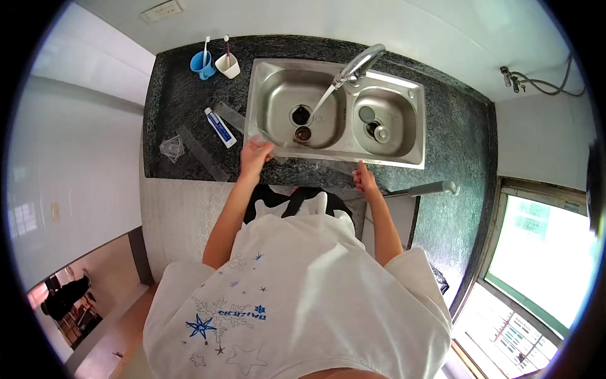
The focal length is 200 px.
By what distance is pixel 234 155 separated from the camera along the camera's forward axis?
682 mm

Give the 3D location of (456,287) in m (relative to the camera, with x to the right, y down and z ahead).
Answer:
(0.996, 0.649, 0.860)

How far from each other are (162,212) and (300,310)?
1818 millimetres

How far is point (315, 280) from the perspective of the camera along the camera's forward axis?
10.87 inches

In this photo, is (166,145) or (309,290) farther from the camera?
(166,145)

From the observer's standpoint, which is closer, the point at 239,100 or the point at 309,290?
the point at 309,290

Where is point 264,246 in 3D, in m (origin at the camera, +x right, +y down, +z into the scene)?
(-0.081, 0.114, 0.369)

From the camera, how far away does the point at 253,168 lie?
1.650 feet

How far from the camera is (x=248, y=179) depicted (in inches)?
19.54

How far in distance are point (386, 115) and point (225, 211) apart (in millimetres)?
815

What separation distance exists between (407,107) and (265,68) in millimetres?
661

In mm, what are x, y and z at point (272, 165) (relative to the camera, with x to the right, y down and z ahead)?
(-118, -82, 701)

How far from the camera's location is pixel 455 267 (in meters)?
0.837

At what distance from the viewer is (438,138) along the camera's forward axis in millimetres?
722

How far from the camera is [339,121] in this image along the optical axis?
81.7cm

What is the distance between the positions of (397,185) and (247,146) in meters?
0.595

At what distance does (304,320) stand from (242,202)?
34.8cm

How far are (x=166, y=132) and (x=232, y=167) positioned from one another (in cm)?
36.4

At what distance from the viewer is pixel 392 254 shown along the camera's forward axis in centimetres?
45.8

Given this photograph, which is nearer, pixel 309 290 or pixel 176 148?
pixel 309 290

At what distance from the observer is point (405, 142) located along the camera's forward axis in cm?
83.1
